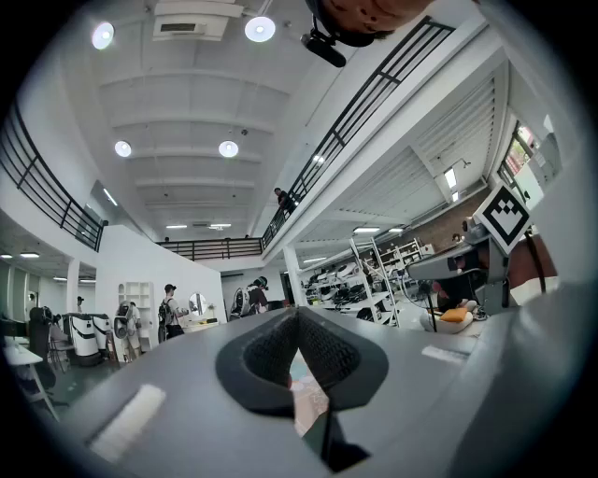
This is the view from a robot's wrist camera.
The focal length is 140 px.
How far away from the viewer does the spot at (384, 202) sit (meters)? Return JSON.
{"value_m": 3.238}
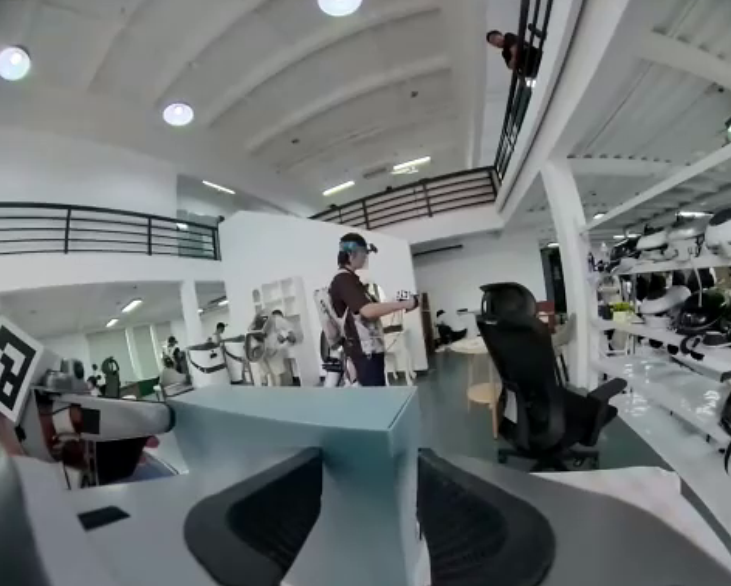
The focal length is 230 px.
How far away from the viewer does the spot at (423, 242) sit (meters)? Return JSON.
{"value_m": 4.938}
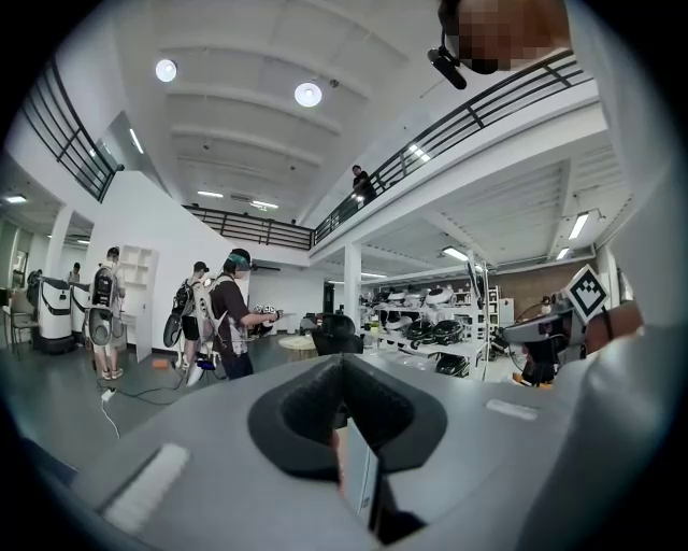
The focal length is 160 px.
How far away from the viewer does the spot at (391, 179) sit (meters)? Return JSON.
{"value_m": 2.631}
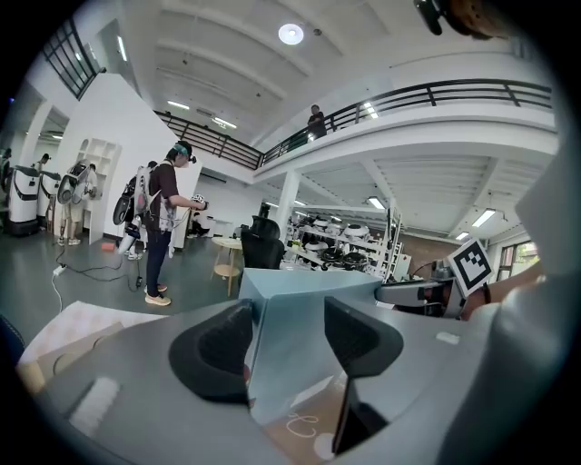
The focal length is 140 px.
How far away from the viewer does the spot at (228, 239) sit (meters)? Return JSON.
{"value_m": 1.934}
